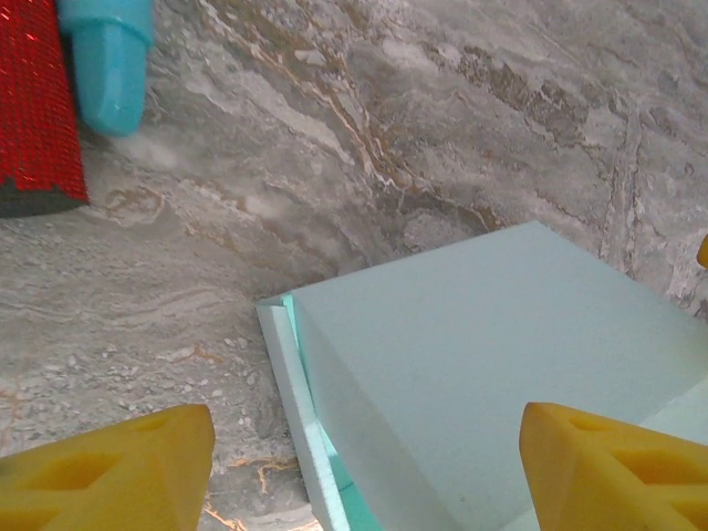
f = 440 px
**Question:** Which is safer from a crop that removes the bottom part of the photo, the blue tube at x=108, y=32 or the red glitter tube at x=42, y=181?
**Answer:** the blue tube

**Question:** Sorting by position in the frame with the lowest in the image listed first, which of the red glitter tube at x=42, y=181 or the blue tube at x=108, y=32 comes first?
**Answer:** the red glitter tube

